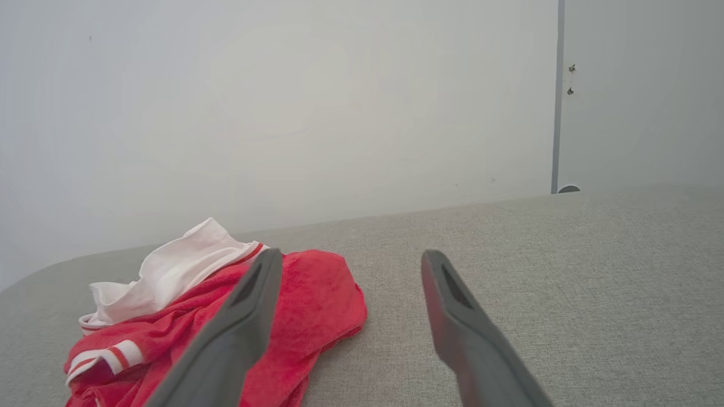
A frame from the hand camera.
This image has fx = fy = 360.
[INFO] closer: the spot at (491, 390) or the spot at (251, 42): spot at (491, 390)
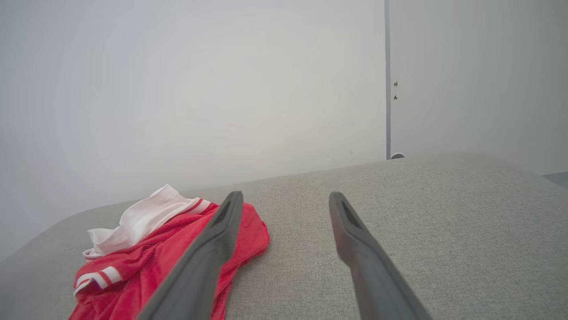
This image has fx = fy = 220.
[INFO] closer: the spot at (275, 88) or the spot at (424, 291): spot at (424, 291)
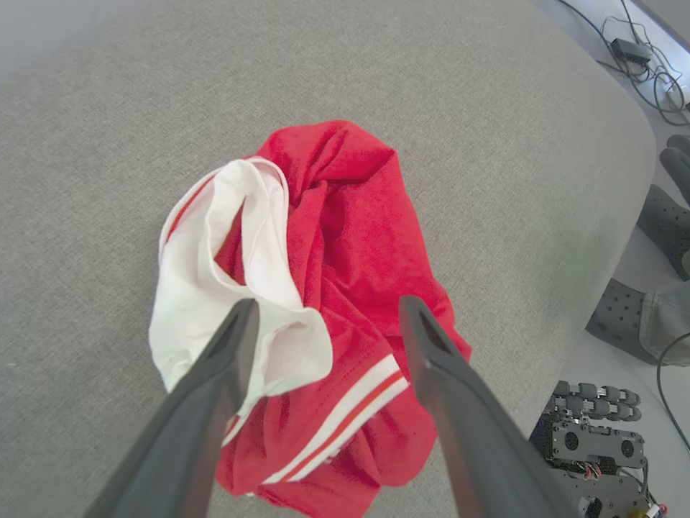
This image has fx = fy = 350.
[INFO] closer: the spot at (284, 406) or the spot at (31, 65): spot at (284, 406)
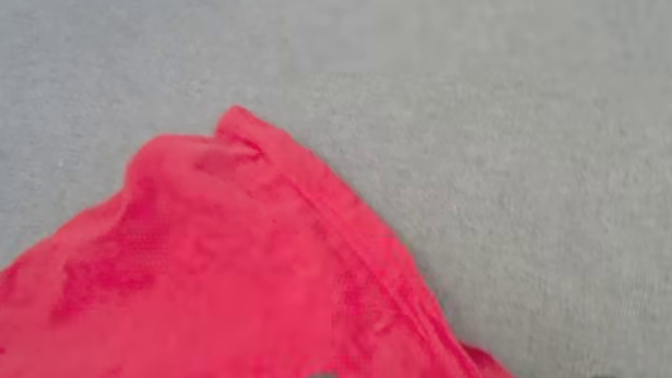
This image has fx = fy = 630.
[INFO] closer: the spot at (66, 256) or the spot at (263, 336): spot at (263, 336)
